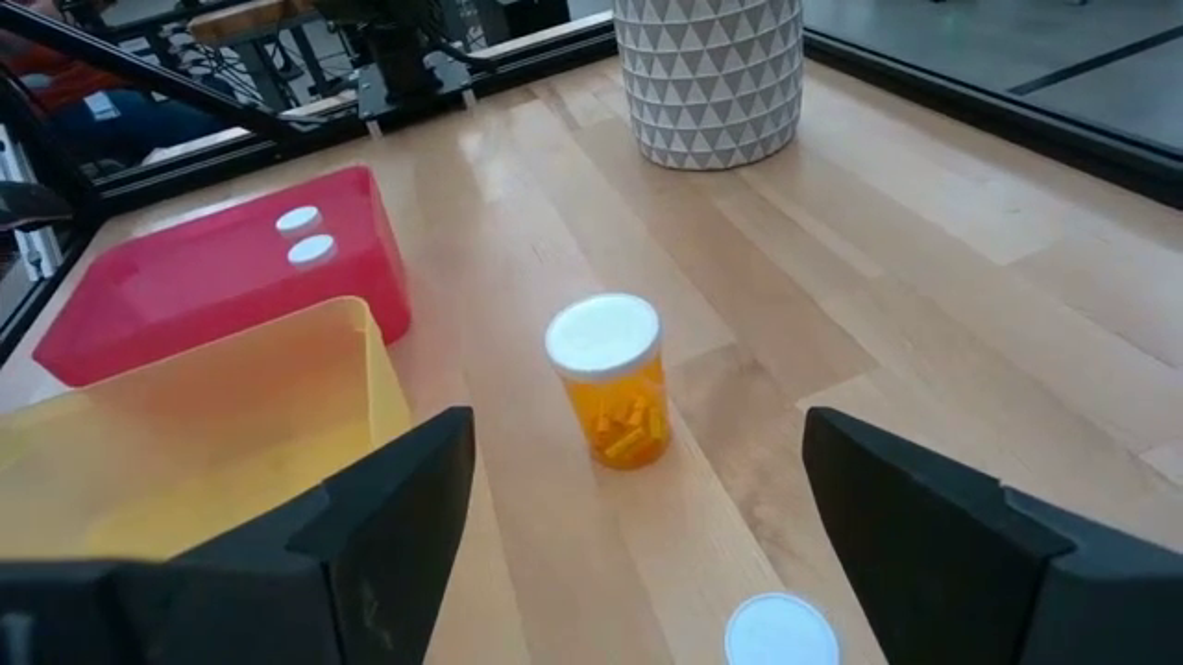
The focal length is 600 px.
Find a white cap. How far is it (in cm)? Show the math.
Position in the image: (779, 630)
Endpoints: (727, 628), (830, 628)
Size in pixels = 830 - 727 = 103 px
Physical size ≈ 2.4 cm
Depth = focal length × physical size / size in pixels = 600 × 2.4 / 103 = 14.0 cm
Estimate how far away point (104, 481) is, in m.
0.293
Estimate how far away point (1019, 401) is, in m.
0.246
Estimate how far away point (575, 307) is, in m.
0.245
